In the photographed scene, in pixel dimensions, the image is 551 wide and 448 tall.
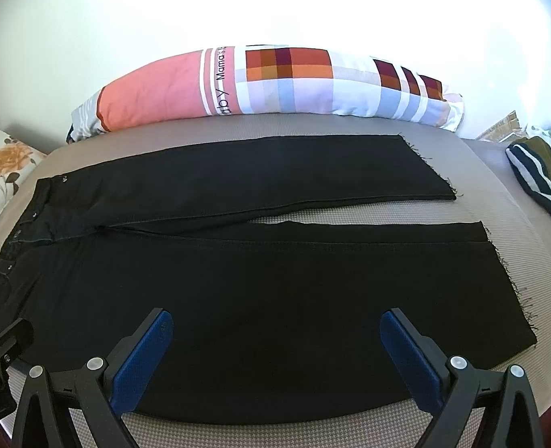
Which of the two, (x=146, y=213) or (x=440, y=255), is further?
(x=146, y=213)

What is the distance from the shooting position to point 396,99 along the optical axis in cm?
44.1

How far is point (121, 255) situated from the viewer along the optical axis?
0.233m

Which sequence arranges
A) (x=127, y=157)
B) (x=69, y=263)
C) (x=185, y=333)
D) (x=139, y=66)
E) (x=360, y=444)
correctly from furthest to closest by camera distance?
(x=139, y=66) > (x=127, y=157) > (x=69, y=263) > (x=185, y=333) > (x=360, y=444)

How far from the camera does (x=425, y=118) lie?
1.568ft

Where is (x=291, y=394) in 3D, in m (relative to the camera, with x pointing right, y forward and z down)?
(0.011, 0.145, 0.119)

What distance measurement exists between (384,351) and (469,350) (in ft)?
0.304

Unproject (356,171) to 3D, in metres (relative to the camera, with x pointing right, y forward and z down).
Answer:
(0.113, 0.332, -0.074)

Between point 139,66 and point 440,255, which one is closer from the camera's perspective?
point 440,255

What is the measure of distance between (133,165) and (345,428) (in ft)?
1.469

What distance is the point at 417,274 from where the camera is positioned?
21.5 centimetres

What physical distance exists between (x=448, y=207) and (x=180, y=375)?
0.376 m

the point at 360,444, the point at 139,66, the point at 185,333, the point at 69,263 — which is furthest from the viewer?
the point at 139,66

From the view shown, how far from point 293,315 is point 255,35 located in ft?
1.769

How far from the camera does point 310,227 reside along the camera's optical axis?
26.0 cm

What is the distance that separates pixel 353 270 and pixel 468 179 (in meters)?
0.333

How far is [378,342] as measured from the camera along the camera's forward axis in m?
0.171

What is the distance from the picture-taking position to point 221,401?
14.0 centimetres

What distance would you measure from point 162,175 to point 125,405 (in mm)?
324

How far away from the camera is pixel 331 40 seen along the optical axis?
0.423 meters

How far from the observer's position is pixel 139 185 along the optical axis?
313 millimetres

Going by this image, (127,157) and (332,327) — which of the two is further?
(127,157)

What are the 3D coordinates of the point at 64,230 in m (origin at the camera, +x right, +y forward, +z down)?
(-0.289, 0.250, 0.004)
